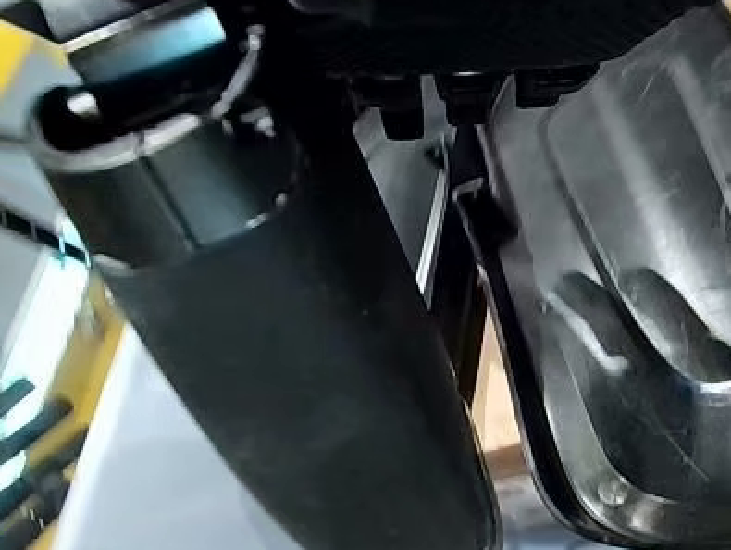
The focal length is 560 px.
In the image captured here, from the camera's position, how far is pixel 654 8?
0.215 ft

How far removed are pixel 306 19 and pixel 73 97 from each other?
0.027 meters

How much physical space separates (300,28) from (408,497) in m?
0.068

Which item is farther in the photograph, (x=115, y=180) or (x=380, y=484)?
(x=380, y=484)

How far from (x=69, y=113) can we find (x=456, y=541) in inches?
3.33

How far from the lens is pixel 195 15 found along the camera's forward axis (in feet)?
0.210

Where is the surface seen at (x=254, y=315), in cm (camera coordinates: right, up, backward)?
(-1.3, -0.5, -6.9)

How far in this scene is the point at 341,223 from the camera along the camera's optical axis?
6.9cm

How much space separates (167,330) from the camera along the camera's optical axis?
7.2cm

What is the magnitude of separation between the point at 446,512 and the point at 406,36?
72 mm

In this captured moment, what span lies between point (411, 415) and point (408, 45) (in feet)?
0.165

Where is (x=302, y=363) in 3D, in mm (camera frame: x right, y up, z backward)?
(-8, -11, -73)

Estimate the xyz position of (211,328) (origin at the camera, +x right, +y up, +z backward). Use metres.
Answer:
(-0.018, -0.006, -0.070)

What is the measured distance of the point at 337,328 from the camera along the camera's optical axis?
0.236 ft

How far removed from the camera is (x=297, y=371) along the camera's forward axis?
73 mm

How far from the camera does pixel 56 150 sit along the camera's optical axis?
0.062m

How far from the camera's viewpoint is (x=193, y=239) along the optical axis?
0.063 metres

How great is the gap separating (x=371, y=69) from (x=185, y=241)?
32mm

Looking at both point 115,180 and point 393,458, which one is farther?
point 393,458

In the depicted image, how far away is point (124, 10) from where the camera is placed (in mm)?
66

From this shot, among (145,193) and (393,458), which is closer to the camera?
(145,193)
